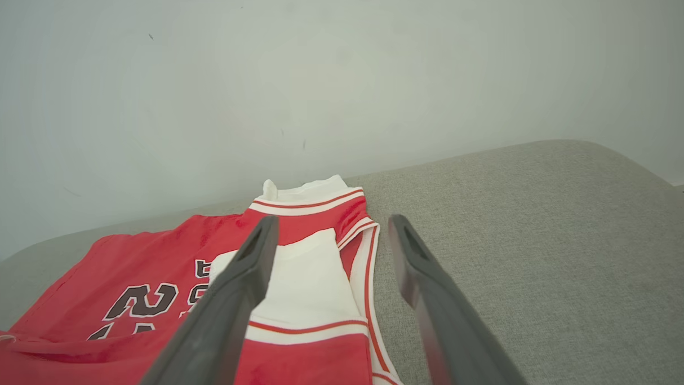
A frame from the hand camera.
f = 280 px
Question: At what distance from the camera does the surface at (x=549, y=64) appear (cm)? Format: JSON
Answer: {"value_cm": 44.4}

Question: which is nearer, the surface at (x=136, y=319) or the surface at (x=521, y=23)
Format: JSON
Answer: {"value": "surface at (x=136, y=319)"}

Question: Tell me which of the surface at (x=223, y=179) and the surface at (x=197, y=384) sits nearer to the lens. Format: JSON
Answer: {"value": "surface at (x=197, y=384)"}

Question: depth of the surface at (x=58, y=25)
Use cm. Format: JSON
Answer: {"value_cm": 41.7}

